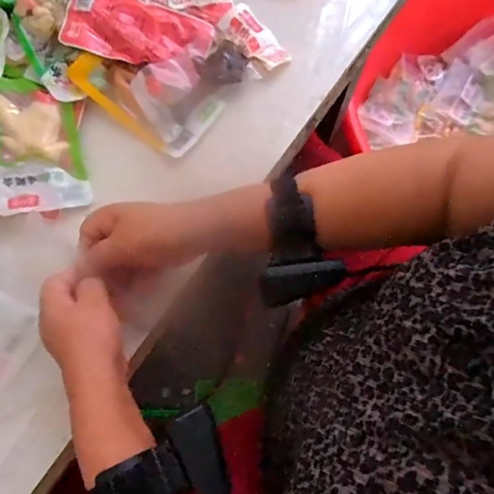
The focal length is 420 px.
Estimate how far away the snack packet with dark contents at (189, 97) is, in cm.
42.6
